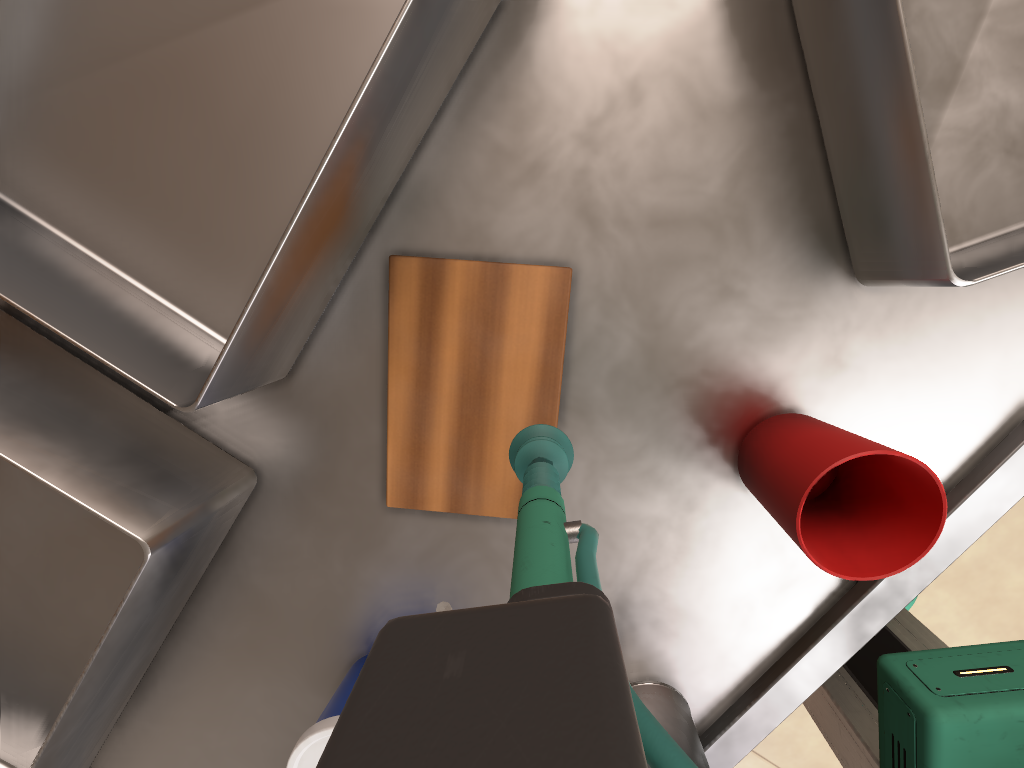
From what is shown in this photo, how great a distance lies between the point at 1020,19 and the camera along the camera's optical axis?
248 millimetres

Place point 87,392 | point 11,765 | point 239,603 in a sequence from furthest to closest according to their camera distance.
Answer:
point 11,765, point 239,603, point 87,392

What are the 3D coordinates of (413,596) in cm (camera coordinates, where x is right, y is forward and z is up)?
(-7.8, 35.5, -16.8)

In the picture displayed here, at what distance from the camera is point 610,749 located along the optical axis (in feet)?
0.128

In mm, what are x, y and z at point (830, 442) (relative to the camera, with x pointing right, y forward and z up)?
(174, 246, -32)

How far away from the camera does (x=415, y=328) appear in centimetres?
30.2

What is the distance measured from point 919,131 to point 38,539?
63.2 centimetres

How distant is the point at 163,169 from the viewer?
0.958ft

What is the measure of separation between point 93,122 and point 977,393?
1.972 feet

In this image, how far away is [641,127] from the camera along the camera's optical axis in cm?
27.5

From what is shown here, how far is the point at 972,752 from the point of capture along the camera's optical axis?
0.426 meters

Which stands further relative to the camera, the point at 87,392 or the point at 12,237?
the point at 87,392

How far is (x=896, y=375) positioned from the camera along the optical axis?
0.298 m

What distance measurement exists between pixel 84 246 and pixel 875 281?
0.509 m

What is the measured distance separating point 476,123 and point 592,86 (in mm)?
73

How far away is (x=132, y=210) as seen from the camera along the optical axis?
29.9 cm

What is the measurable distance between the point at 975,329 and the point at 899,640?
0.850 meters

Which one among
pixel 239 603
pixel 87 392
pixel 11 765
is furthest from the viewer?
pixel 11 765

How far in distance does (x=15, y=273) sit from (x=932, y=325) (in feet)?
1.788

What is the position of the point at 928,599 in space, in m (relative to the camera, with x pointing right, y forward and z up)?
(1.204, 1.301, -0.623)

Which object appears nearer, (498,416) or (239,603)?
(498,416)

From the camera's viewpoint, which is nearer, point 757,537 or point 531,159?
point 531,159

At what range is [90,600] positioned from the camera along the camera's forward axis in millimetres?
368
